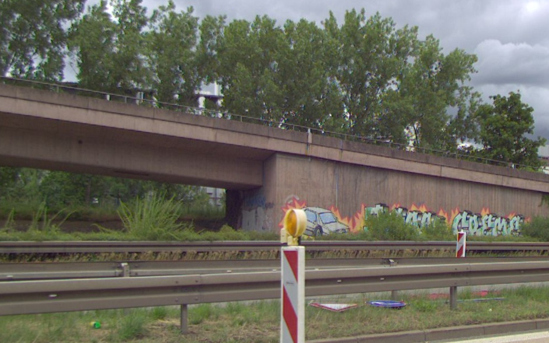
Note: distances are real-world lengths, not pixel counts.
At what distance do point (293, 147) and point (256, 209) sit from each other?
448 cm

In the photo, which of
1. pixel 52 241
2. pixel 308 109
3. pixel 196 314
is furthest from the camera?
pixel 308 109

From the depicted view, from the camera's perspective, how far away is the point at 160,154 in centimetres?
3150

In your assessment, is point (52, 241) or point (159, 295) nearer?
point (159, 295)

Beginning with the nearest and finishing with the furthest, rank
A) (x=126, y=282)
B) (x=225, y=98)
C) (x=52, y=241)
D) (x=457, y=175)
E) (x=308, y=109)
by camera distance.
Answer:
(x=126, y=282), (x=52, y=241), (x=457, y=175), (x=308, y=109), (x=225, y=98)

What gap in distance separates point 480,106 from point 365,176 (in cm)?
2353

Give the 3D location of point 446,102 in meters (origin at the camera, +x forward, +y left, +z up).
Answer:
(57.64, -17.43, 6.77)

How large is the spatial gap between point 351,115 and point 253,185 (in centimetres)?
2450

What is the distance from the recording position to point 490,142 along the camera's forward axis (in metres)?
50.1

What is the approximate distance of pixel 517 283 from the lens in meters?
9.43

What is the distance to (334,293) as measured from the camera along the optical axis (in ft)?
28.2

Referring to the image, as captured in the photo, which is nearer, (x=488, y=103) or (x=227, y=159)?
(x=227, y=159)

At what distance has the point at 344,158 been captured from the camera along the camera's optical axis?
3318 centimetres

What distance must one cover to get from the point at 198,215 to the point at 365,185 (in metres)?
12.0

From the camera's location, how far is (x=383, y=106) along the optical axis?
1999 inches

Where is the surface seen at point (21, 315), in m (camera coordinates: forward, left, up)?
(6.70, 2.87, -1.58)

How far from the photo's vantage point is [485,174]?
36.6 metres

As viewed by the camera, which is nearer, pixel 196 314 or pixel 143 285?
pixel 143 285

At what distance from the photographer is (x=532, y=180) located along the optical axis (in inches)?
1499

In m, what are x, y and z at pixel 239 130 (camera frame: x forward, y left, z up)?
(30.61, 1.80, 2.06)

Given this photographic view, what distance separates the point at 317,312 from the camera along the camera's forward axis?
7.02 metres

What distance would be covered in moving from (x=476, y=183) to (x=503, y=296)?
29578mm

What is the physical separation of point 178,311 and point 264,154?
25.8 m
